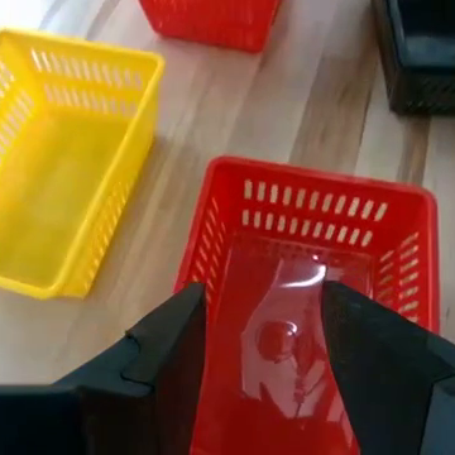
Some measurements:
1. Is there more horizontal room between the black basket seen at (449, 70) and the right edge of the photo than between it and the left edge?
no
2. To slip past the black basket seen at (449, 70) without contact, should the gripper travel along the right or left part of the frame?
left
